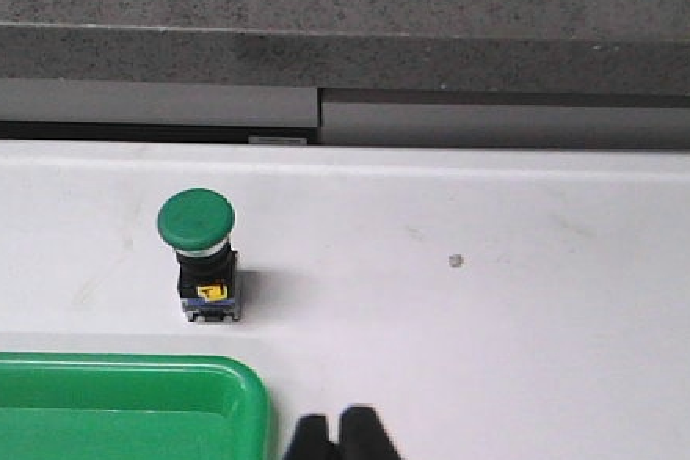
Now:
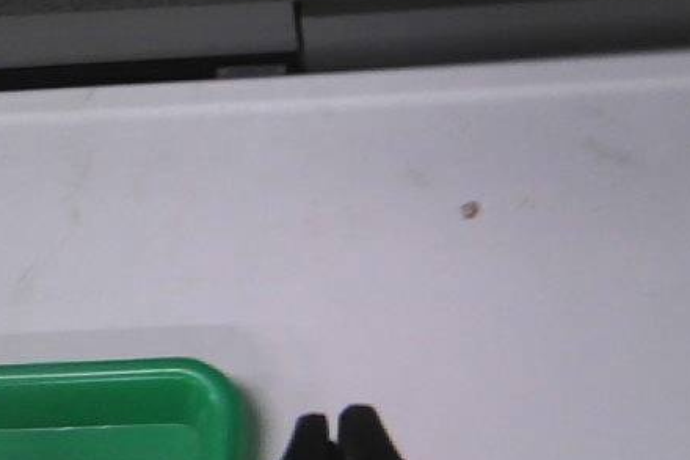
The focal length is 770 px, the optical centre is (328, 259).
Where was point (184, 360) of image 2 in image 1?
[221, 358]
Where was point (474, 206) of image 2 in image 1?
[459, 258]
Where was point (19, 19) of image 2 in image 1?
[94, 84]
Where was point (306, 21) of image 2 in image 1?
[326, 105]
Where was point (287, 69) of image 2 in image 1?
[308, 141]
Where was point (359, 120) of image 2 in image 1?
[364, 184]
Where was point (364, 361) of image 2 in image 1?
[364, 373]
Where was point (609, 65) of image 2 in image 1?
[565, 156]
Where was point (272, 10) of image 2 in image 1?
[299, 94]
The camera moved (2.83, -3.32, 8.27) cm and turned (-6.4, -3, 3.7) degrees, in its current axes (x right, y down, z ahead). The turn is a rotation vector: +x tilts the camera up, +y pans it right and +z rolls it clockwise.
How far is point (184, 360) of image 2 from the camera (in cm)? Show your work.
Same point in image 1: (221, 358)
Lens distortion: small
Without the rotation = (221, 358) rotated by (6.4, 3, -3.7) degrees = (266, 276)
Disparity in y = 276 - 360 = -84 px
Pixels from centre = 276 - 259 = 17 px
Depth = (focal length × move down - pixels from centre × move ahead) / disparity = (770 × (-3.32) - 17 × 8.27) / (-84) = (-2556.4 - 140.59) / (-84) = -2696.99 / (-84) = 32.1 cm
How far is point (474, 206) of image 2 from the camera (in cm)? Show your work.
Same point in image 1: (459, 258)
Lens distortion: small
Without the rotation = (459, 258) rotated by (6.4, 3, -3.7) degrees = (499, 161)
Disparity in y = 161 - 206 = -45 px
Pixels from centre = 161 - 259 = -98 px
Depth = (focal length × move down - pixels from centre × move ahead) / disparity = (770 × (-3.32) - (-98) × 8.27) / (-45) = (-2556.4 - (-810.46)) / (-45) = -1745.94 / (-45) = 38.8 cm
